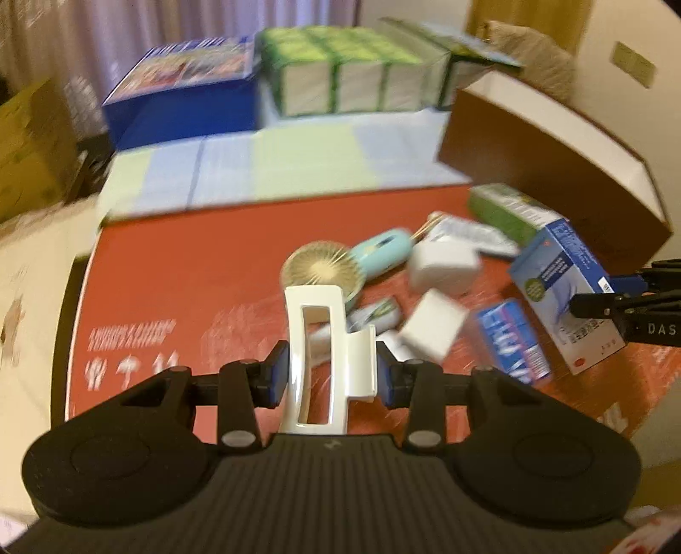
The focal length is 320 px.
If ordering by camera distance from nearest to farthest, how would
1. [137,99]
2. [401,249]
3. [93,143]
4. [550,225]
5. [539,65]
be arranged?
[550,225]
[401,249]
[137,99]
[539,65]
[93,143]

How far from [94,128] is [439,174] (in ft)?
5.602

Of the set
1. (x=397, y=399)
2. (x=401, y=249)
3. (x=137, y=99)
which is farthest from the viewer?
(x=137, y=99)

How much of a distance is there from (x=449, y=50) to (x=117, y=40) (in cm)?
140.4

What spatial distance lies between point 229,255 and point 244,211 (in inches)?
2.40

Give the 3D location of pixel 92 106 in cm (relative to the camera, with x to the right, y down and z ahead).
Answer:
(-119.7, -81.6, 107.7)

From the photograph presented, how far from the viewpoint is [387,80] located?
0.429 m

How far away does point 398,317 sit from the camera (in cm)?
24.2

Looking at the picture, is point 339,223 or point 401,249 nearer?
point 401,249

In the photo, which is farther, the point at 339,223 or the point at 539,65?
the point at 539,65

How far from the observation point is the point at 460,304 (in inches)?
10.95

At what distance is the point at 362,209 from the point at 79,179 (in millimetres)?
1166

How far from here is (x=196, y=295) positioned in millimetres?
264

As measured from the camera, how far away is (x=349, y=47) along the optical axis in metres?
0.430

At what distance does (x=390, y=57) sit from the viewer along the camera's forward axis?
16.56 inches

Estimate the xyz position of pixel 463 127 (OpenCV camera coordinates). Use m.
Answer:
(0.163, -0.178, 0.342)

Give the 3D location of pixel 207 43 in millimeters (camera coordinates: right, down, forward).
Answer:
(-234, -426, 448)

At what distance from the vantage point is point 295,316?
14.9 centimetres

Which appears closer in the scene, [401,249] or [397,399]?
[397,399]

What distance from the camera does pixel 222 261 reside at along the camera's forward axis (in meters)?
0.289

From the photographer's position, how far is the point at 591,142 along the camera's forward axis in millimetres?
392

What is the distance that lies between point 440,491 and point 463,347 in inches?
8.91

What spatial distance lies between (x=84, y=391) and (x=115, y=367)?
4.0 cm
